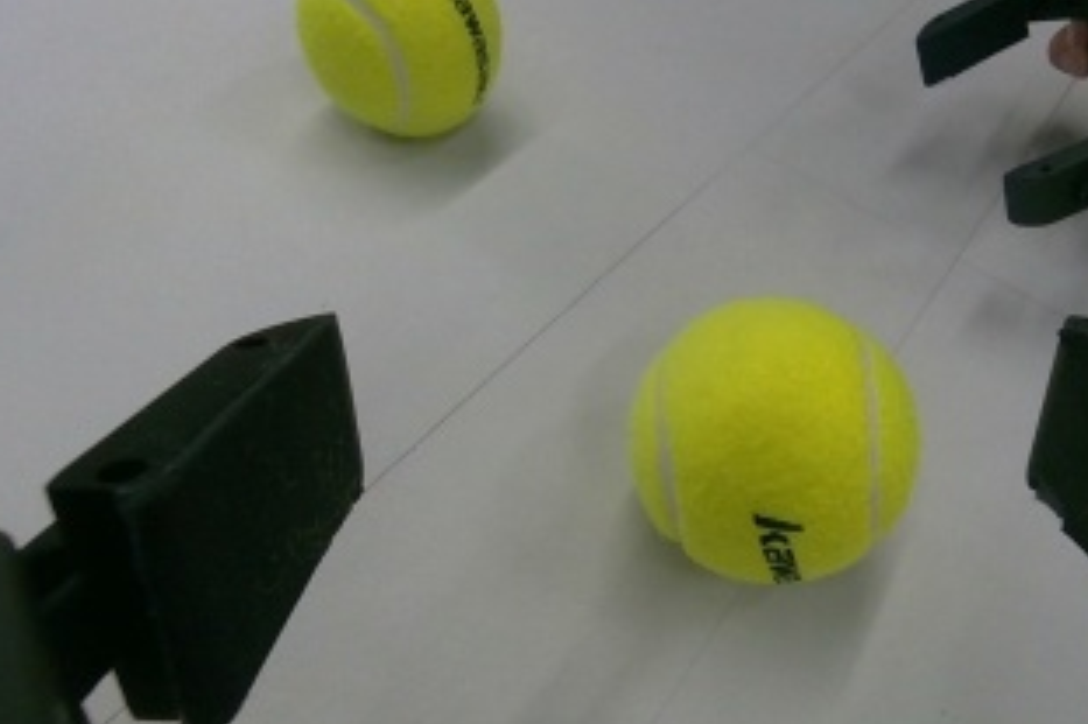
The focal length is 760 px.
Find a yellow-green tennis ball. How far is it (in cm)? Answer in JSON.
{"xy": [404, 50], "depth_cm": 23.3}
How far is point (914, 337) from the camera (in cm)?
25.8
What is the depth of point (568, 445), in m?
0.212
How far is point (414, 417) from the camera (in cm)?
20.9
